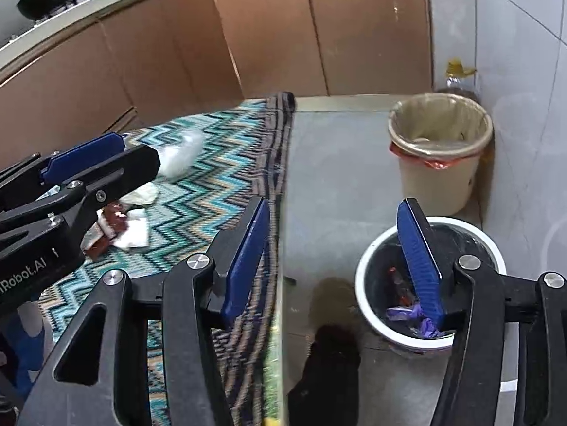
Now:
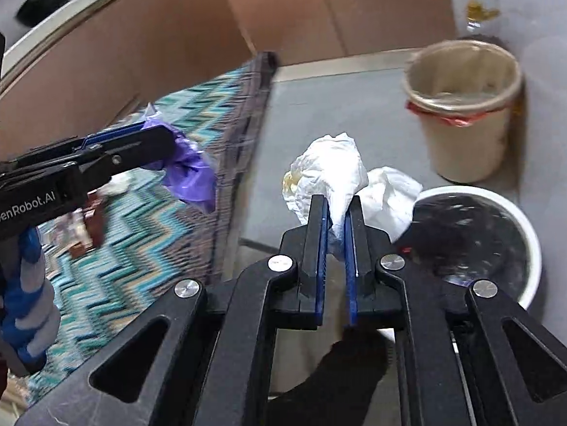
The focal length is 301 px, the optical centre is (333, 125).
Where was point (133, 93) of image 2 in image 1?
[128, 107]
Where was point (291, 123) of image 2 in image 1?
hidden
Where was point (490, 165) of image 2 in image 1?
[459, 203]
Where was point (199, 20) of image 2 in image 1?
[195, 44]
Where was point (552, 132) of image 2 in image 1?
[516, 176]
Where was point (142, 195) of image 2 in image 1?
[174, 209]
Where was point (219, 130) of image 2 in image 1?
[249, 157]
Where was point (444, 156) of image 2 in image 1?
[418, 193]
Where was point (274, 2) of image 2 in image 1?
[267, 36]
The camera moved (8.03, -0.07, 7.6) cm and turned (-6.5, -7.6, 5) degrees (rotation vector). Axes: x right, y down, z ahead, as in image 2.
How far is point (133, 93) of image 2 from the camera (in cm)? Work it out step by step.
Same point in image 1: (128, 107)
Lens distortion: too large to triangulate
Depth: about 80.2 cm
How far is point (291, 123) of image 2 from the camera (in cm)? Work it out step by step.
Same point in image 1: hidden, so can't triangulate
Depth: about 116.0 cm
